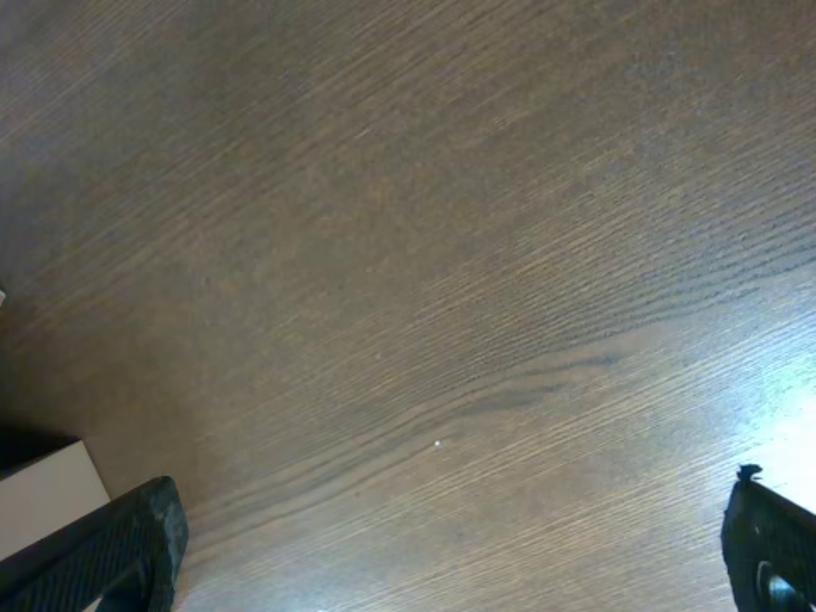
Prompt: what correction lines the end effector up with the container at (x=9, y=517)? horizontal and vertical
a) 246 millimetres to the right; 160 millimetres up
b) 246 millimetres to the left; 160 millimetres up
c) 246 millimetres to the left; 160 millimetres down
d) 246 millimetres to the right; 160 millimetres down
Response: c) 246 millimetres to the left; 160 millimetres down

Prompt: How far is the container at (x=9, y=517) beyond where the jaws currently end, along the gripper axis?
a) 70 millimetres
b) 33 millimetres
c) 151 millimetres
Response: c) 151 millimetres

